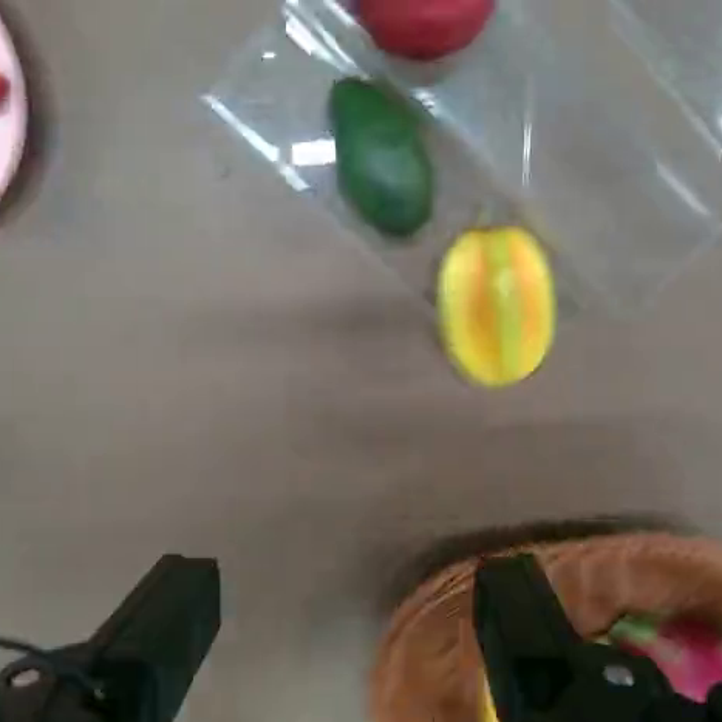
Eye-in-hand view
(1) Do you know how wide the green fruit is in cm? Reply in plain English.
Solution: I'd estimate 5.2 centimetres.
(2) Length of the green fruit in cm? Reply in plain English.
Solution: Roughly 8.6 centimetres.
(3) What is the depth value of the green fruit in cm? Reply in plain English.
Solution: Around 34.2 centimetres.
